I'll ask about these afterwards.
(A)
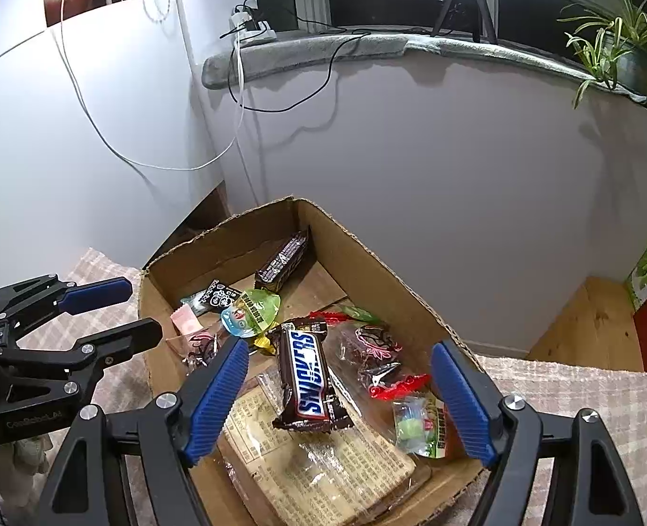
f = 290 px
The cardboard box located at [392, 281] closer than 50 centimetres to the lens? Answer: yes
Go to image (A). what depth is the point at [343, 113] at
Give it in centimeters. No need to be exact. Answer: 50 centimetres
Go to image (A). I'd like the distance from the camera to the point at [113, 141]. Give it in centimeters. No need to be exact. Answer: 39 centimetres
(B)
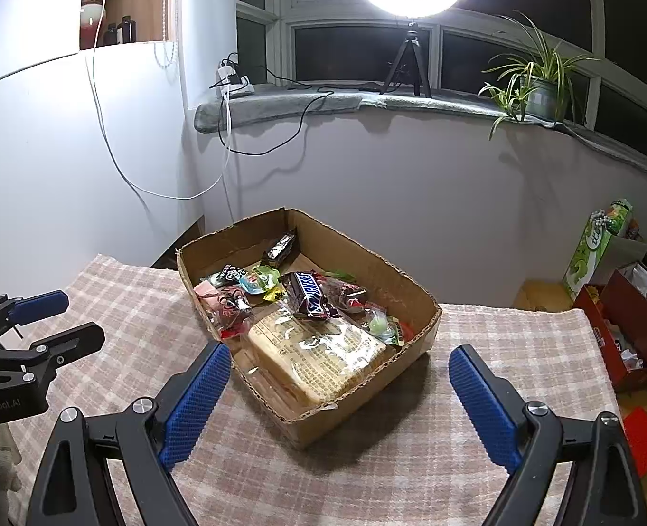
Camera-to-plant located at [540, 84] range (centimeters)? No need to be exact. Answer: 41 centimetres
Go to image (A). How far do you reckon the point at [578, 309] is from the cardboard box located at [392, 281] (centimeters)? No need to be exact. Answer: 69 centimetres
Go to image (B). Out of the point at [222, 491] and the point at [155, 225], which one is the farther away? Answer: the point at [155, 225]
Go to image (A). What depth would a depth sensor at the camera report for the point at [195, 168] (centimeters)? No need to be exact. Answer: 62 centimetres
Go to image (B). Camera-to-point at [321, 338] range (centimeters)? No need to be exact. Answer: 24 centimetres
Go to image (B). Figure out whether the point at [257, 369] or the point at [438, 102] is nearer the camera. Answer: the point at [257, 369]
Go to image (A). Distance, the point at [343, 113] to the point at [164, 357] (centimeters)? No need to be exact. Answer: 49 centimetres
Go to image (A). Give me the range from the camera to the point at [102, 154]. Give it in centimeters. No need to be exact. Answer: 38 centimetres
